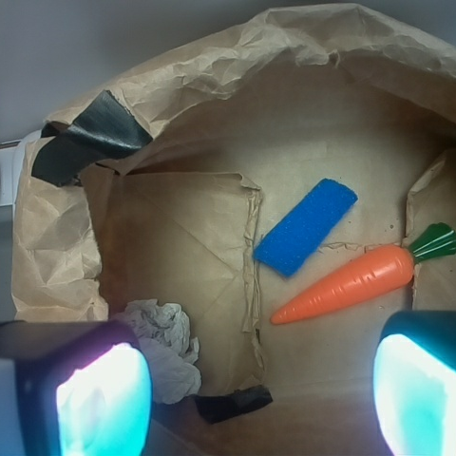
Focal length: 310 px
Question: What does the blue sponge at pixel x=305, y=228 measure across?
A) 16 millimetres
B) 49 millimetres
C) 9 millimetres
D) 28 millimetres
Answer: D

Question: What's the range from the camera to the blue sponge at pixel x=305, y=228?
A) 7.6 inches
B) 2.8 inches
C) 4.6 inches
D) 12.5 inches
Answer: A

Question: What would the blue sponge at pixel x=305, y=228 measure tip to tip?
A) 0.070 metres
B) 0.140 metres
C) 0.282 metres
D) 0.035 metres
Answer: A

